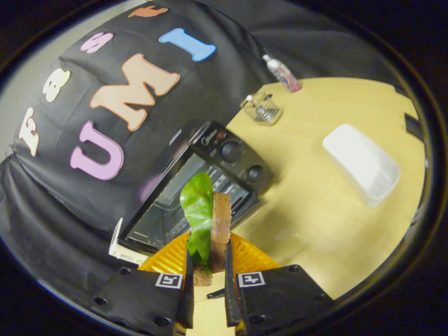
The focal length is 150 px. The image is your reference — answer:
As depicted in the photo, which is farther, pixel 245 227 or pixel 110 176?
pixel 110 176

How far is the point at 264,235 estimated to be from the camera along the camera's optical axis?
0.252 meters

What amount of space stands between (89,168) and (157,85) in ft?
1.863

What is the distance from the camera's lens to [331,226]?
0.168 m

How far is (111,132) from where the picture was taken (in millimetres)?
537

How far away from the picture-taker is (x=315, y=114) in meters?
0.339

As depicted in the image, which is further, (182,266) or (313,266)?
(313,266)

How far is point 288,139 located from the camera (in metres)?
0.374

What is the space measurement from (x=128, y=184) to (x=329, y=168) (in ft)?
2.633

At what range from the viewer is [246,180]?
261 mm

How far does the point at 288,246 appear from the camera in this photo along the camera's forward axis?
0.199 m

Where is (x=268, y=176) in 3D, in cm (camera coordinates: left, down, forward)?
(-8.2, 1.7, 27.7)

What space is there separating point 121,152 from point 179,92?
0.415 m

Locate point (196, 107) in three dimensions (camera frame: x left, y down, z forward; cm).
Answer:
(11.9, -31.7, 64.4)

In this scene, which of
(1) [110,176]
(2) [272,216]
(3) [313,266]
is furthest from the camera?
(1) [110,176]

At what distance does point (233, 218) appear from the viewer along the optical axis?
291 millimetres

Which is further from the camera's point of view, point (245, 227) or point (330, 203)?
point (245, 227)

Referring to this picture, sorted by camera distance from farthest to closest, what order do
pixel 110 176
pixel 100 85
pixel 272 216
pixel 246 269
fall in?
pixel 110 176
pixel 100 85
pixel 272 216
pixel 246 269

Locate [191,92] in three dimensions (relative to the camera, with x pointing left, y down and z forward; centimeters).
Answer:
(13.8, -39.2, 60.6)

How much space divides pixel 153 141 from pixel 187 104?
25.2cm

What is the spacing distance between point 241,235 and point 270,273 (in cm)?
24.4

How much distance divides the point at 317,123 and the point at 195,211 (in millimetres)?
365

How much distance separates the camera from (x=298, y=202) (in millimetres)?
245
